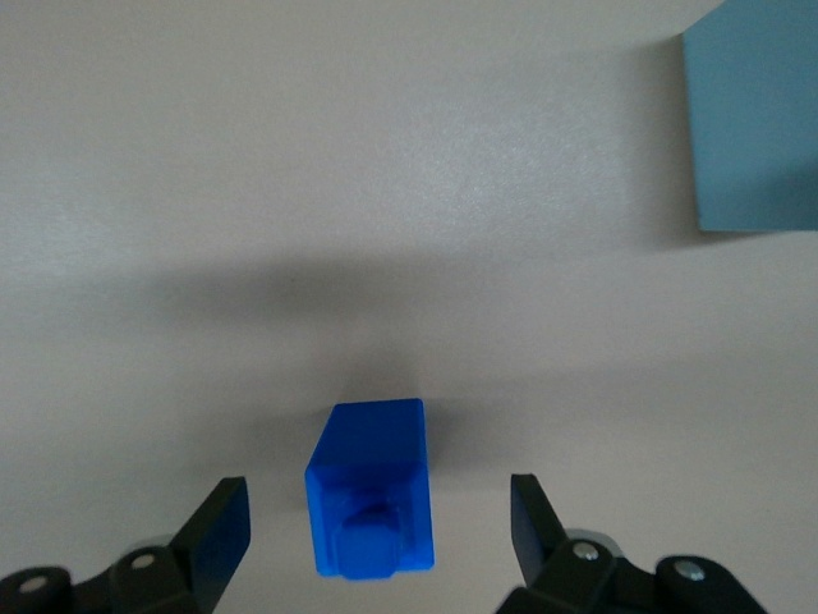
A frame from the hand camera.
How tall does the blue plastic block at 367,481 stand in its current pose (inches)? 3.1 in
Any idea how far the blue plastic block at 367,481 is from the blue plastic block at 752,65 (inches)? 8.1 in
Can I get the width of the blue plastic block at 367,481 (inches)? 1.8 in
